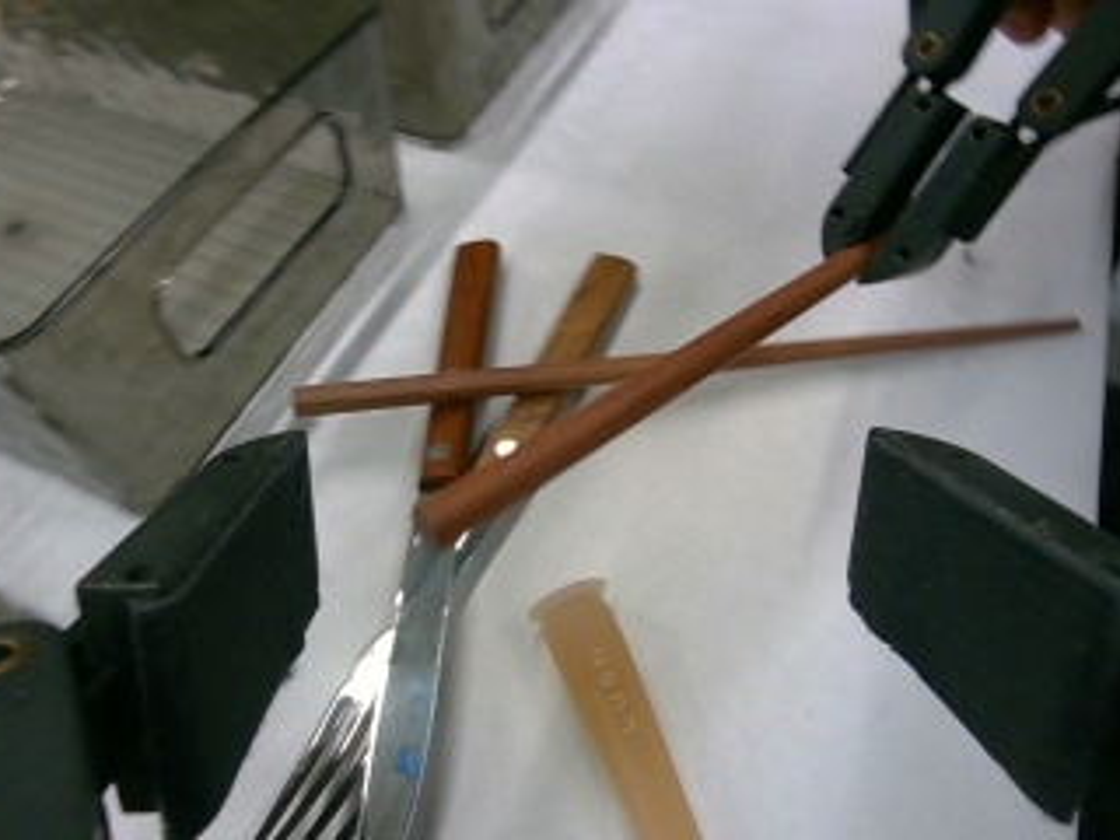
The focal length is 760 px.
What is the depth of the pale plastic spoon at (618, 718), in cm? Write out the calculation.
Actual size ≈ 1.7 cm
Opposite edges: (585, 733), (652, 704)
Apparent size = √((652 - 585)² + (733 - 704)²) = 73 px
Distance from the camera = focal length × actual size / apparent size = 760 × 1.7 / 73 = 17.7 cm
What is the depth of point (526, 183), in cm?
29.7
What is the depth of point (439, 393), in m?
0.21
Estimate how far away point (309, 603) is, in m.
0.10
